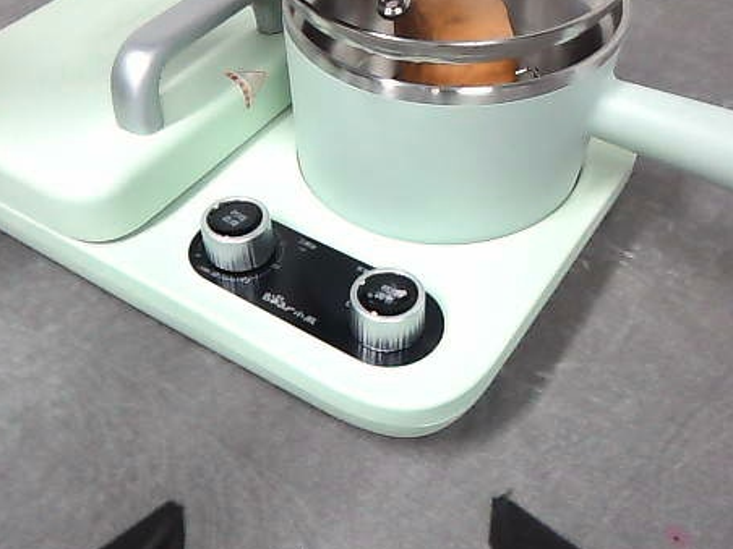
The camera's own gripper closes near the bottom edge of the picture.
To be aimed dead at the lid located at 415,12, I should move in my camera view up.
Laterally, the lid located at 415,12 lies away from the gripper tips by 1.5 inches right.
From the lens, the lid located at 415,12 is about 13.7 inches away.
